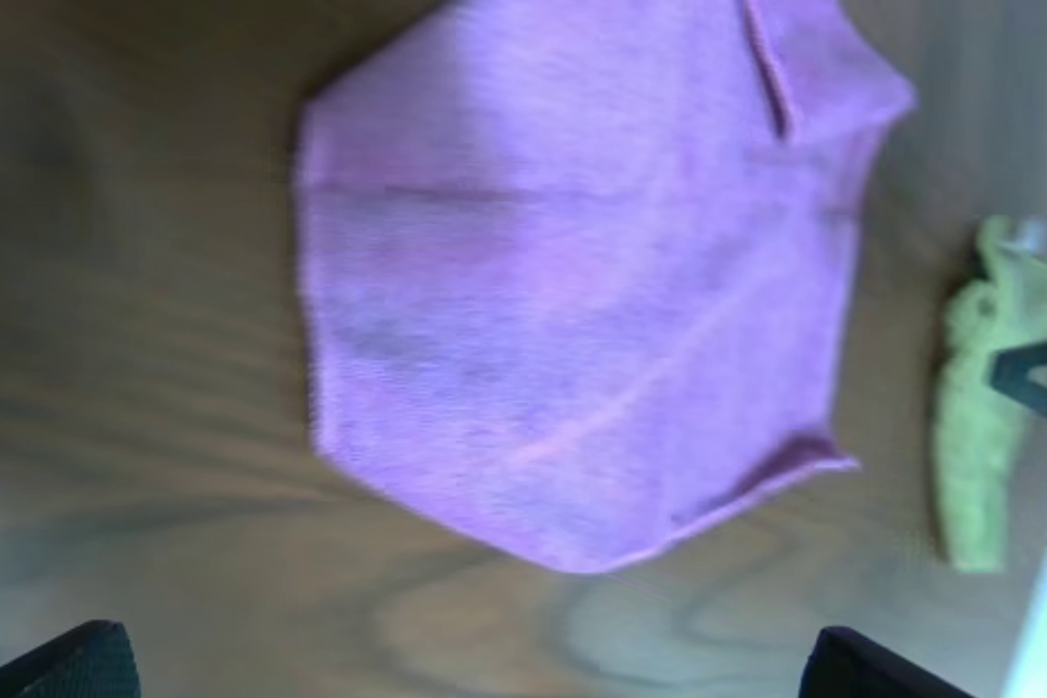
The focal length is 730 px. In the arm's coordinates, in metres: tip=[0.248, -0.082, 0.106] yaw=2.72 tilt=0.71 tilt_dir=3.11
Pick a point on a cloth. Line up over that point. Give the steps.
Cloth: at (582, 164)
Going straight down, the gripper lands at: (168, 456)
Error right in the picture ~ 0.144 m
Error up in the picture ~ 0.082 m
Picture right, in the arm's axes = (cos(yaw), sin(yaw)) = (cos(2.72), sin(2.72)) = (-0.912, 0.409)
Picture up, in the arm's axes = (-sin(yaw), cos(yaw)) = (-0.409, -0.912)
Move = error right * picture right + error up * picture up = 0.144 * (-0.912, 0.409) + 0.082 * (-0.409, -0.912) = (-0.165, -0.016) m
Target = tip + move = (0.248, -0.082) + (-0.165, -0.016) = (0.083, -0.098) m
Length of the move = sqrt((-0.165)**2 + (-0.016)**2) = 0.166 m
Lined up to begin with (within 0.02 m)? 0.166 >= 0.02, so no
